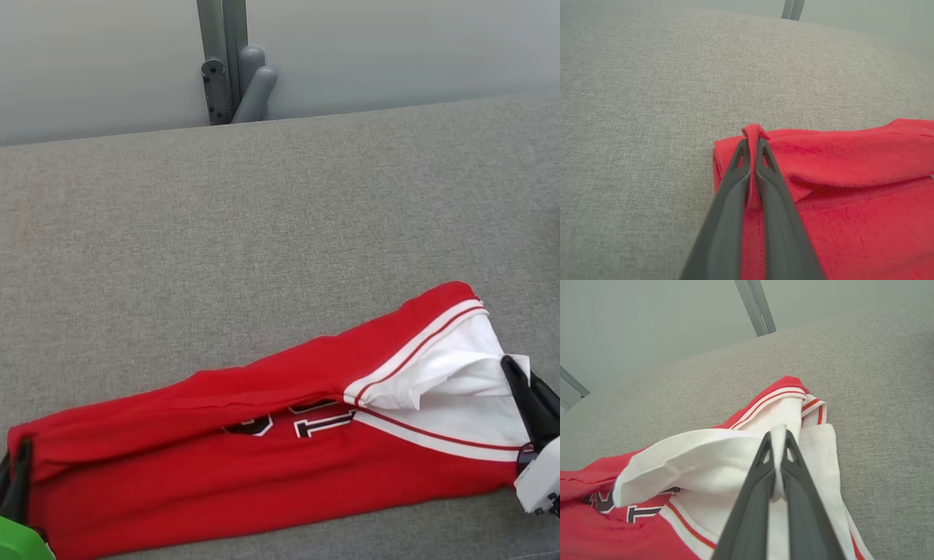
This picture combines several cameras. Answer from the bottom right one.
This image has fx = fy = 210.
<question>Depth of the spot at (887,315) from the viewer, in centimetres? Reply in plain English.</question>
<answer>In camera coordinates, the spot at (887,315) has a depth of 27.4 centimetres.</answer>
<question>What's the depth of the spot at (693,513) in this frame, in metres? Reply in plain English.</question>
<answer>The camera sees the spot at (693,513) at a depth of 0.169 metres.</answer>
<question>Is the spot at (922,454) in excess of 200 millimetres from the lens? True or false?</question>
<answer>false</answer>
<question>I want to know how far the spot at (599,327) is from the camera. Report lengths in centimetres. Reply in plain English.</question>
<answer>The range from the camera to the spot at (599,327) is 83.8 centimetres.</answer>
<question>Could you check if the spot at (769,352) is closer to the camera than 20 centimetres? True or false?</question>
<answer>false</answer>
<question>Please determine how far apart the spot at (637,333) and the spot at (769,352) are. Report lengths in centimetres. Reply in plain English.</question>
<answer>In the real scene, the spot at (637,333) and the spot at (769,352) are separated by 71.5 centimetres, point to point.</answer>
